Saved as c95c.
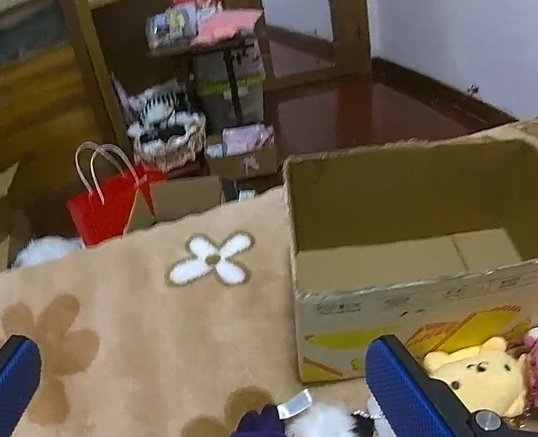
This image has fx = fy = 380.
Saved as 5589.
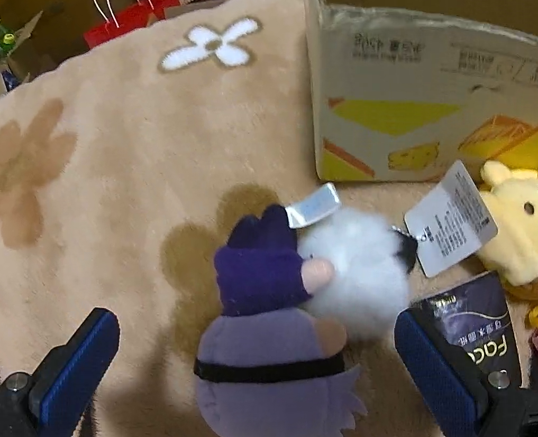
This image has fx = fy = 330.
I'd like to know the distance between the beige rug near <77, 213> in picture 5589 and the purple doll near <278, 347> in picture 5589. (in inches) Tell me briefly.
~6.5 inches

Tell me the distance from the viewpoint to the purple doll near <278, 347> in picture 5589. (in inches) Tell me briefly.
I'd say 4.1 inches.

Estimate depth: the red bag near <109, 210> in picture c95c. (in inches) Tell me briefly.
Maybe 31.3 inches.

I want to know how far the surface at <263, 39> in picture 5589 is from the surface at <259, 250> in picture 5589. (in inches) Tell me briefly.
Estimated: 8.2 inches.

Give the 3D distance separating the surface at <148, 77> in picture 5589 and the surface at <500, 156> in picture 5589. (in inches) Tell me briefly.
My estimate is 10.4 inches.

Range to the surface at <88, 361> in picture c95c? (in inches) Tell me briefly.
Around 11.8 inches.

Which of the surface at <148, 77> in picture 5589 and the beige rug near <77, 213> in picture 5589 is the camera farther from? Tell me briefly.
It would be the surface at <148, 77> in picture 5589.

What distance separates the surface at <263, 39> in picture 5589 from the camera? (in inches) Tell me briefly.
9.8 inches from the camera.

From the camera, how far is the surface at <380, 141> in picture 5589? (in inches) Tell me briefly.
About 5.7 inches from the camera.

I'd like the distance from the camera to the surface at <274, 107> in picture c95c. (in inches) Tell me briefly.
I'd say 73.9 inches.

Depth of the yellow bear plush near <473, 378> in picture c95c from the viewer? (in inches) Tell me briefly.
Roughly 8.4 inches.

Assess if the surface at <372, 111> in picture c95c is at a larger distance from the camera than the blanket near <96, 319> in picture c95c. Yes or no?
Yes

